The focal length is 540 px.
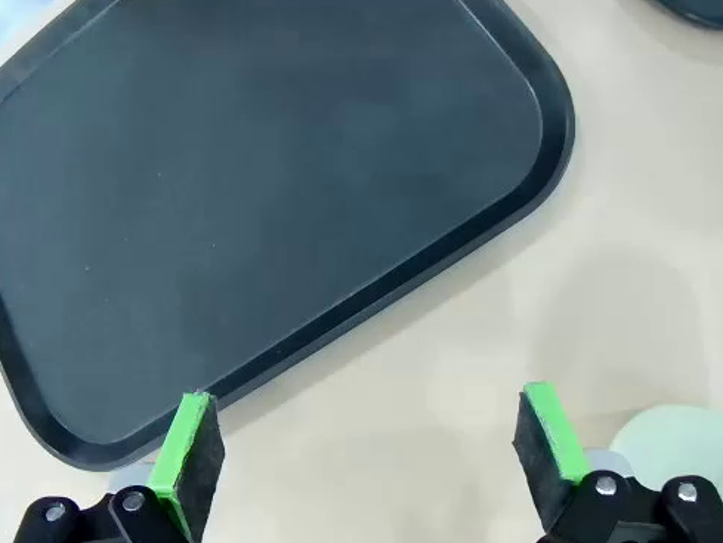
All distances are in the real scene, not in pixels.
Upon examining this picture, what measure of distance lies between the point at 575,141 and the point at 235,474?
24.4cm

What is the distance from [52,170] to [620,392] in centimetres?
34.0

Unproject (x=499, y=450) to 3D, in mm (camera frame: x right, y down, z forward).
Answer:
(66, 87, 245)

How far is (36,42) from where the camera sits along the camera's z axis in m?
0.288

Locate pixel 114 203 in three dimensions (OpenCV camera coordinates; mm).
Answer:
(-138, -37, 276)

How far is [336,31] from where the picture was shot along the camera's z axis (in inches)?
10.61

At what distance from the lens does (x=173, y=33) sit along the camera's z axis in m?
0.282

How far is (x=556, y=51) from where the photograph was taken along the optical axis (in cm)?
25.7

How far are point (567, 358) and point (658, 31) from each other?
0.192 metres

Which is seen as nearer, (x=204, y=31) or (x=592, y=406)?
(x=592, y=406)

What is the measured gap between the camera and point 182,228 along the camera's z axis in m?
0.270

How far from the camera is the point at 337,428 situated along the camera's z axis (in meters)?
0.254

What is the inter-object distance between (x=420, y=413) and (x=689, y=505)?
0.175 metres

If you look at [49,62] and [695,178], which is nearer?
[695,178]

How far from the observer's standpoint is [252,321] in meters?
0.261

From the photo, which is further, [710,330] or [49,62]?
[49,62]

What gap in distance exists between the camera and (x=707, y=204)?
0.241 meters

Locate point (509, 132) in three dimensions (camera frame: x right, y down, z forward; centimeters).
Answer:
(7.4, -6.9, 25.4)

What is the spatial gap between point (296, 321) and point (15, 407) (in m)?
0.180

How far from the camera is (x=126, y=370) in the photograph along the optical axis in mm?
266

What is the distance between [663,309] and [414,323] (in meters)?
0.127
